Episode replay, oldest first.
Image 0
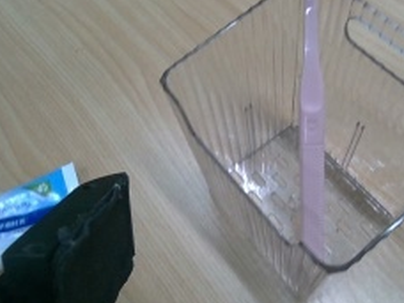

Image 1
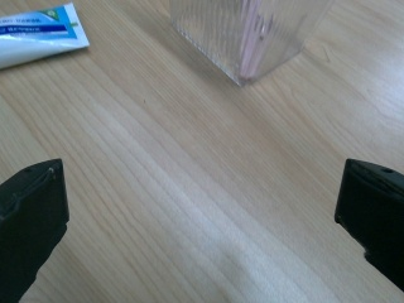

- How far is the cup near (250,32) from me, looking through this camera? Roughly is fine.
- About 0.18 meters.
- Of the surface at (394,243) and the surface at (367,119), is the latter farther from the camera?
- Yes.
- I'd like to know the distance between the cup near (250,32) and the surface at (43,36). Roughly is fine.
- About 0.17 meters.
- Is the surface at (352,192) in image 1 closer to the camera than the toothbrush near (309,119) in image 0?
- Yes.
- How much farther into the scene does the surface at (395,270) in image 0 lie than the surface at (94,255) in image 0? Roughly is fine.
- About 0.13 meters.
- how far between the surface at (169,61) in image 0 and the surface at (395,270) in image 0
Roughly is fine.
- About 0.23 meters.
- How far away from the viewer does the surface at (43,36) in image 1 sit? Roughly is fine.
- About 0.21 meters.
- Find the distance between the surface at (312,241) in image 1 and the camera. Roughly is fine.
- About 0.18 meters.
